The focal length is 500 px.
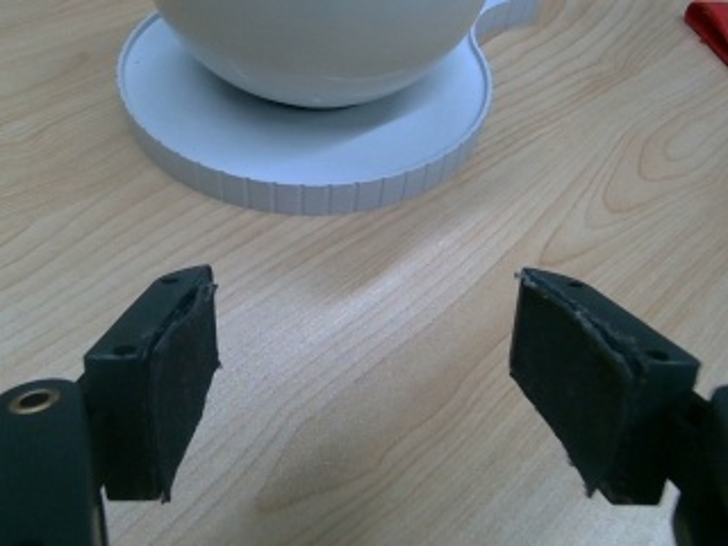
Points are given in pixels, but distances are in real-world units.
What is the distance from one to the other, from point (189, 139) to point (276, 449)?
121 mm

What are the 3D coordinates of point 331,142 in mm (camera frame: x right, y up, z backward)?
(-14, 52, -197)

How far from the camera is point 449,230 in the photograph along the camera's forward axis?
0.635 feet

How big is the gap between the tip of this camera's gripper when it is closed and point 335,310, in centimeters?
5.3

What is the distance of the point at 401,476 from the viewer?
0.138m

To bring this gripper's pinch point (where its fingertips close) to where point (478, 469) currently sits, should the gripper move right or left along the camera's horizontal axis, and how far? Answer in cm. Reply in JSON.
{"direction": "right", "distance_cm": 3.3}

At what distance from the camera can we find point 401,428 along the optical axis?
0.478ft

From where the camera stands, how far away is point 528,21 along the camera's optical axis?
29.8 centimetres

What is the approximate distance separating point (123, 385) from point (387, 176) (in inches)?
5.54

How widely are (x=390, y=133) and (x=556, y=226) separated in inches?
2.98

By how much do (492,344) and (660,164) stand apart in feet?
0.437

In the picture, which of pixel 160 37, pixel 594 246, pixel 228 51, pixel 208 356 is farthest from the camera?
pixel 160 37

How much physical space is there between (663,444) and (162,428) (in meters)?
0.071

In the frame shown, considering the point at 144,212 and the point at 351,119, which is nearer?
the point at 144,212

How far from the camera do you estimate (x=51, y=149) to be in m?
0.194

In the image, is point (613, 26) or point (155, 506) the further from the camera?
point (613, 26)

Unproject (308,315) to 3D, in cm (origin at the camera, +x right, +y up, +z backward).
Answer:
(-1.9, -1.4, -16.4)

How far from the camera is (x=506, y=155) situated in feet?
0.735

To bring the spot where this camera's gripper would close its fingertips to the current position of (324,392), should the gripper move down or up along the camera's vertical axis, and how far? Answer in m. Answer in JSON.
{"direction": "down", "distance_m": 0.029}

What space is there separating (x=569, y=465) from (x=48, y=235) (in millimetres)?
187

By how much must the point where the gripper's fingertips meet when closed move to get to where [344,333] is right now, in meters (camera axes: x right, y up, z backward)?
(-0.006, -0.012, -0.048)

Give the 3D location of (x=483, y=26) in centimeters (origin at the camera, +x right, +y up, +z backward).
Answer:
(6.5, 13.6, -27.9)

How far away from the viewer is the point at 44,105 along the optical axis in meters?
0.208

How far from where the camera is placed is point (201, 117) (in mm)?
196

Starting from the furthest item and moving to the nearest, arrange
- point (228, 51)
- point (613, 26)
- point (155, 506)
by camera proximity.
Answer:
point (613, 26) → point (228, 51) → point (155, 506)

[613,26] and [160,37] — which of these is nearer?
[160,37]

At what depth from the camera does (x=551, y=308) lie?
8.9 cm
